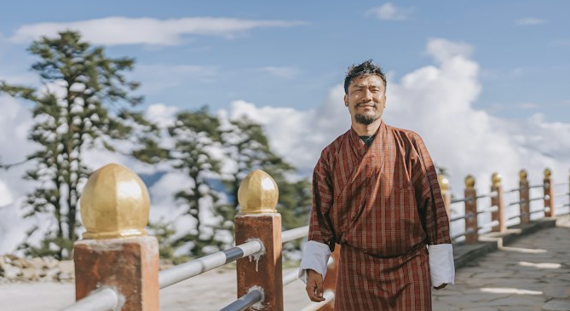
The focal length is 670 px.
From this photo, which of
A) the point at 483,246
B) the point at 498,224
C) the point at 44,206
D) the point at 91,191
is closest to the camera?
the point at 91,191

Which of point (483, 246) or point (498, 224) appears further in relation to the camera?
point (498, 224)

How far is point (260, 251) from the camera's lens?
147 inches

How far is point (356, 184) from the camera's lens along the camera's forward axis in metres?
3.17

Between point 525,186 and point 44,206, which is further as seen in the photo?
point 44,206

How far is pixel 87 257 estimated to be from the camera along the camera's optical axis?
6.86 ft

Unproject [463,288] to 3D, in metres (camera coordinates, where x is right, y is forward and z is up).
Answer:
(2.05, 7.68, -1.53)

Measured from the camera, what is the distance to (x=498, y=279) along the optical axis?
8244 millimetres

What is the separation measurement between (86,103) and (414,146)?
18.4m

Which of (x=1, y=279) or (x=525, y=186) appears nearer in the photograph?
(x=1, y=279)

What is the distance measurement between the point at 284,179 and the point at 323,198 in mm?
22650

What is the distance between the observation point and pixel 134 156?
70.6 ft

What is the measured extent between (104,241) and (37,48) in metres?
20.0

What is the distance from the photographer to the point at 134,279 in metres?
2.07

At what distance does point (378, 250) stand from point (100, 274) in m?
1.48

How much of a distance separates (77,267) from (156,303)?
0.29 metres

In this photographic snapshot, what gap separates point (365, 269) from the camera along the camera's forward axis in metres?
3.22

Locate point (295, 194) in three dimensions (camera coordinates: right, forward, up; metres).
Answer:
(0.41, 26.68, -1.57)

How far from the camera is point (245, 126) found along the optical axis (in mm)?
24587

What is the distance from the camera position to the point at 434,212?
3236mm

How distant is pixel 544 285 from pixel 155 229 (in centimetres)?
1611

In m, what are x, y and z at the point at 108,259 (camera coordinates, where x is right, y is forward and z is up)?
(-0.55, 2.08, -0.33)

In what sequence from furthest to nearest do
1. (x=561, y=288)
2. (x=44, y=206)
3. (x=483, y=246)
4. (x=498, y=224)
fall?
1. (x=44, y=206)
2. (x=498, y=224)
3. (x=483, y=246)
4. (x=561, y=288)
